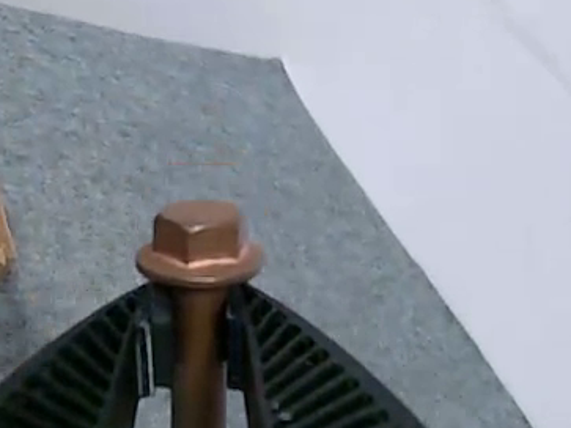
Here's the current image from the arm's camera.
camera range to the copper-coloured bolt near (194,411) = 13.5 centimetres.
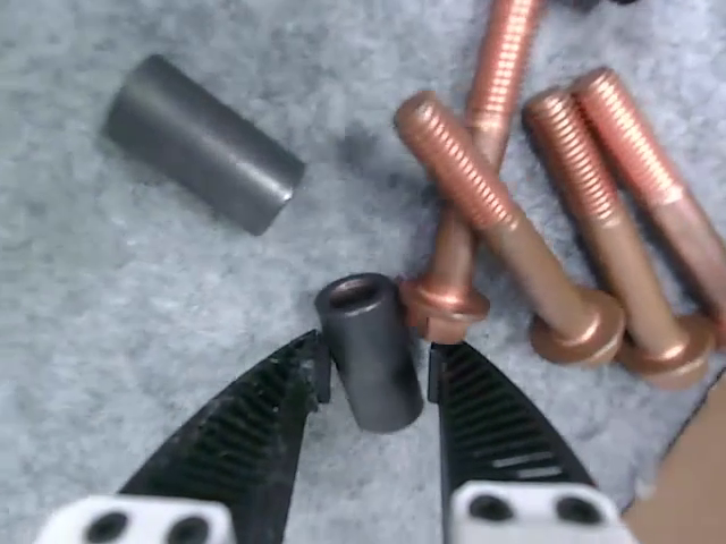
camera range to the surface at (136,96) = 9.1 centimetres.
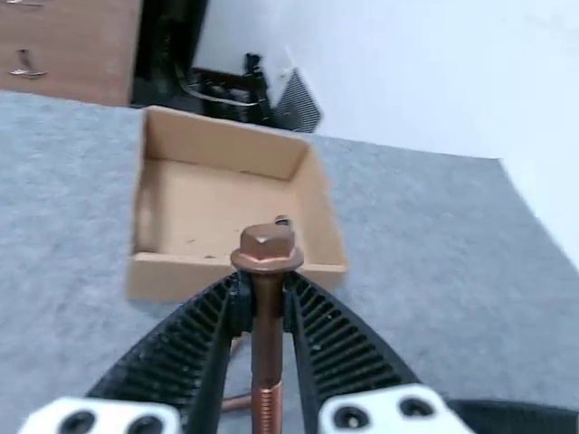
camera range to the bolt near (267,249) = 12.8 centimetres.
